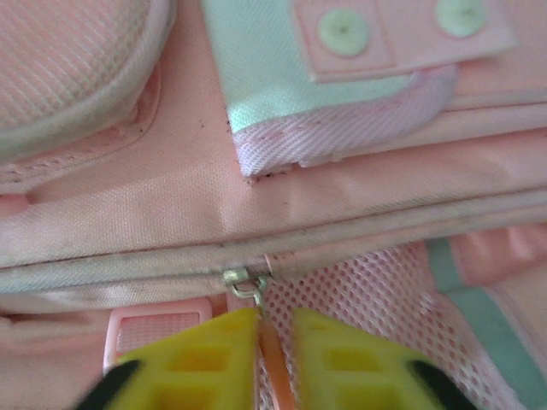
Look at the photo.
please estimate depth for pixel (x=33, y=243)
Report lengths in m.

0.095m

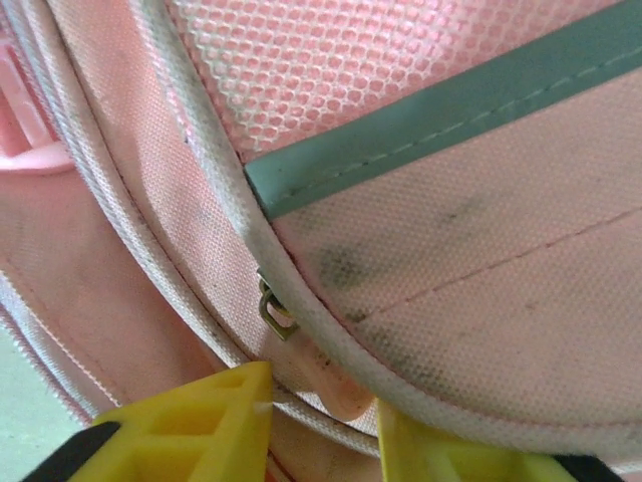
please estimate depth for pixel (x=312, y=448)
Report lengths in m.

0.094m

